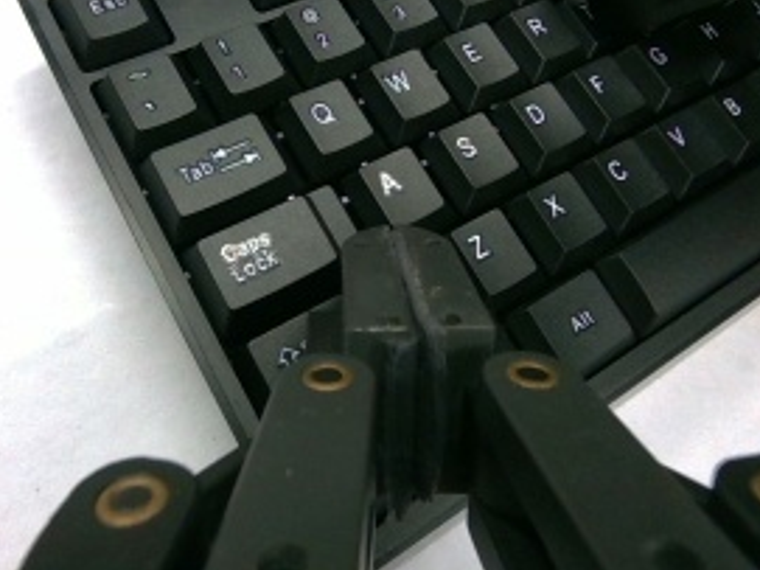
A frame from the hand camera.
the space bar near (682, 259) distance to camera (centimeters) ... 12.4
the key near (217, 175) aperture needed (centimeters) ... 2.4
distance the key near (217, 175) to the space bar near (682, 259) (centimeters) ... 9.5
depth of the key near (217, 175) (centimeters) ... 11.2
